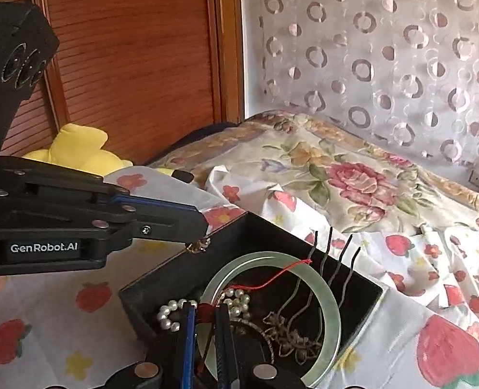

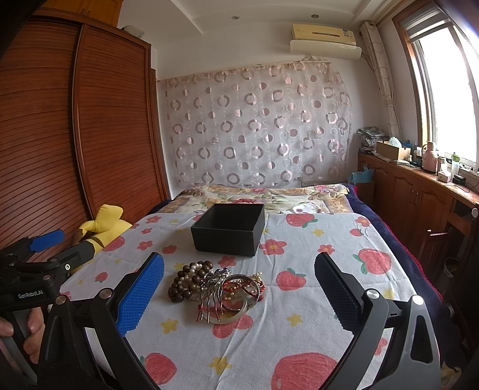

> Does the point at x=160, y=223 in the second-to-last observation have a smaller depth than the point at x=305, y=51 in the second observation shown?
Yes
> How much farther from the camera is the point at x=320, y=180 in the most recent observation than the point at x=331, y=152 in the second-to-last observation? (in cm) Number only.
98.4
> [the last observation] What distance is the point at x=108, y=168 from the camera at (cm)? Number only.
88.1
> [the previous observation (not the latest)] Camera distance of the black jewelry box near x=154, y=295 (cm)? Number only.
19.7
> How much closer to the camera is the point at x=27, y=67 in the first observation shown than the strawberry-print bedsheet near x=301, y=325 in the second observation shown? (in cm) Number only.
8.0
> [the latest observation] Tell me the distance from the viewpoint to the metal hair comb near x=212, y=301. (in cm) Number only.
24.1
